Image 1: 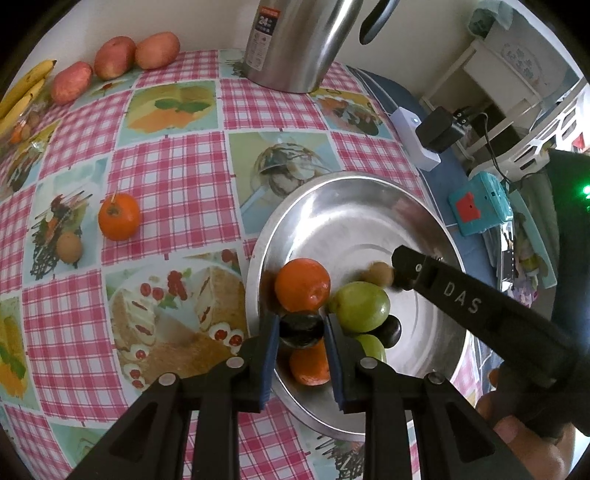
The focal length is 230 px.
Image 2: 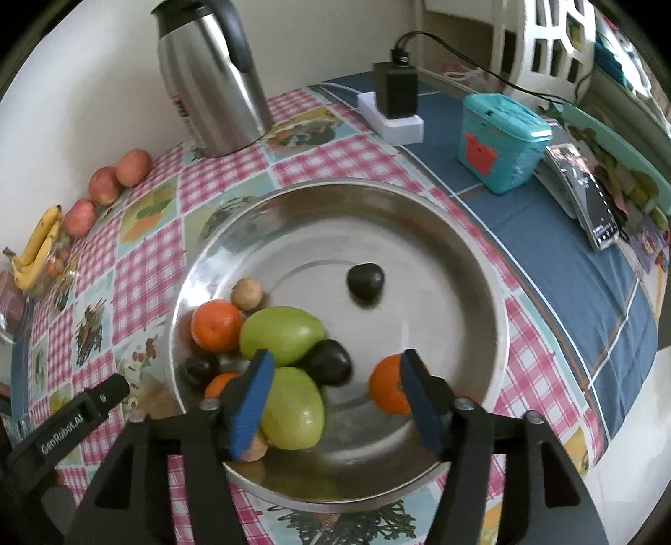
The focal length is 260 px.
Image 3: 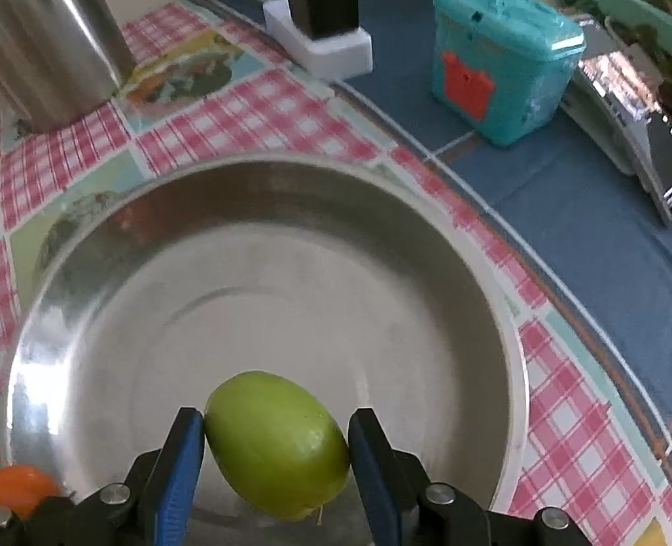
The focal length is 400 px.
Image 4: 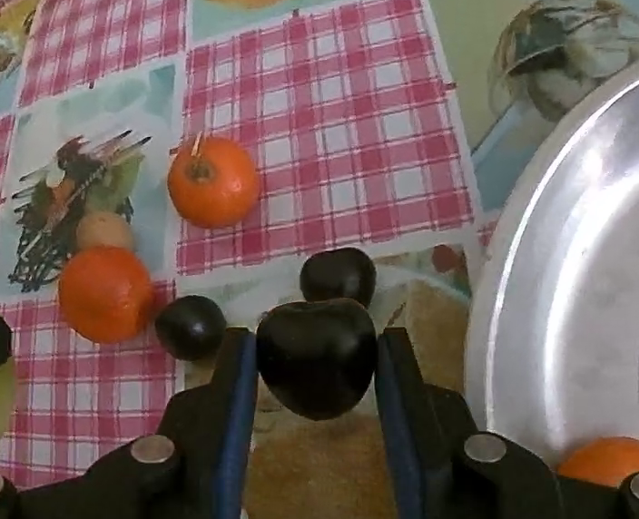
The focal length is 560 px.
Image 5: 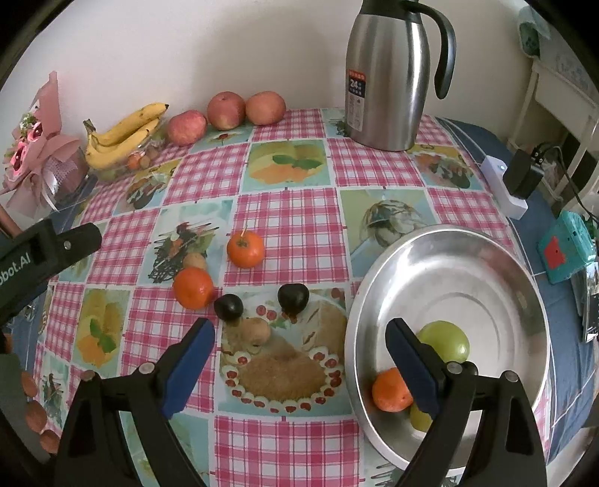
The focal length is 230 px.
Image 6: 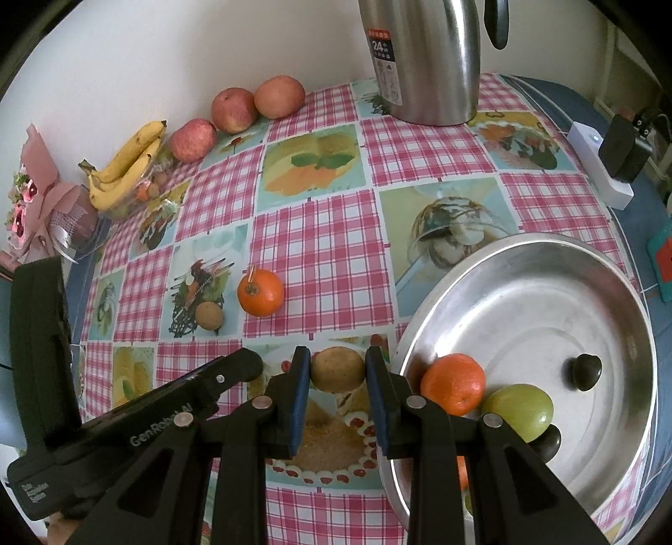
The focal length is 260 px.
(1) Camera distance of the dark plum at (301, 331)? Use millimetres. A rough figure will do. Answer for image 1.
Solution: 123 mm
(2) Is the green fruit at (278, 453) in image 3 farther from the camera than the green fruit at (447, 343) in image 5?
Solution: no
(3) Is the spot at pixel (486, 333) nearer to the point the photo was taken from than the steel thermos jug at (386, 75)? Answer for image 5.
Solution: yes
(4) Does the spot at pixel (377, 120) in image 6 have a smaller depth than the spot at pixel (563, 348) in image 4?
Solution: no
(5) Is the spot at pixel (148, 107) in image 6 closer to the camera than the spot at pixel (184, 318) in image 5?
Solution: no
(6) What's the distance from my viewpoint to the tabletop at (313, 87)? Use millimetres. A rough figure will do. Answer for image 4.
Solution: 238 mm
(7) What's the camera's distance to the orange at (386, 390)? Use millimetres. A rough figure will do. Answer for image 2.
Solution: 131 mm
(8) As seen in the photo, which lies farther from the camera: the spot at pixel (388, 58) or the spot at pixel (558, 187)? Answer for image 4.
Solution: the spot at pixel (388, 58)
